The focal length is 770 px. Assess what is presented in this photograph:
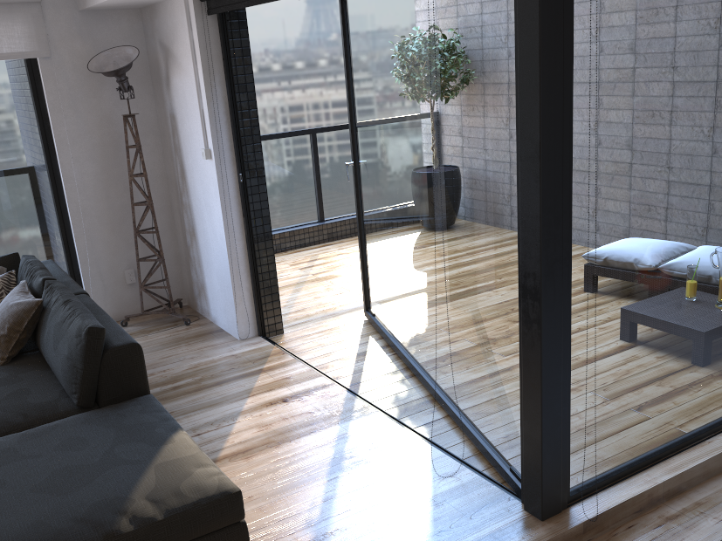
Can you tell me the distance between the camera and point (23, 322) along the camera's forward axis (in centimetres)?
379

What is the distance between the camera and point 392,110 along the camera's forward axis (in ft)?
13.1

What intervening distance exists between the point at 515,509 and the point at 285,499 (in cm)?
91

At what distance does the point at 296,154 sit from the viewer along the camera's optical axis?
7.18 meters

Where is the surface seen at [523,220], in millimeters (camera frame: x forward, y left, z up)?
(2557, -535, 164)

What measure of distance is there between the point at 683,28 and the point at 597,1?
435 millimetres

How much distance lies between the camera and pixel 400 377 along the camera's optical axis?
4227 millimetres

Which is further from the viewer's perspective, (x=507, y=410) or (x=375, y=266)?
(x=375, y=266)

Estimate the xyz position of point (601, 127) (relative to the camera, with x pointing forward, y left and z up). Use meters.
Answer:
(2.60, -0.80, 0.47)

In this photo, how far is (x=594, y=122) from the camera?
8.46 ft

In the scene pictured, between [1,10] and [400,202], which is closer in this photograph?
[400,202]

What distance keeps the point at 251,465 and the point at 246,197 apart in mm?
1904

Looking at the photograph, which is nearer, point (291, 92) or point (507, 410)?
point (507, 410)

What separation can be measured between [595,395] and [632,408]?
1.55 ft

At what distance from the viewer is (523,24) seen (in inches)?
93.9

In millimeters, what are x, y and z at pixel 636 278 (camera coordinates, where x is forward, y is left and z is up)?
(2855, -1019, -31)

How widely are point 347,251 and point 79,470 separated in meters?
4.51

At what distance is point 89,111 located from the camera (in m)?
5.12

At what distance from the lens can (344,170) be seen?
748 centimetres

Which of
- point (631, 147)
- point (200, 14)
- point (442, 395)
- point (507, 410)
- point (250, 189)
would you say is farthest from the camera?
point (250, 189)

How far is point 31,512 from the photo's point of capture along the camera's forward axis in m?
2.42

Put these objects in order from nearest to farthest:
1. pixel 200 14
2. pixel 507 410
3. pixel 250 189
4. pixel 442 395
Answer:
pixel 507 410, pixel 442 395, pixel 200 14, pixel 250 189

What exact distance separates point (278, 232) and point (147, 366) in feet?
9.05
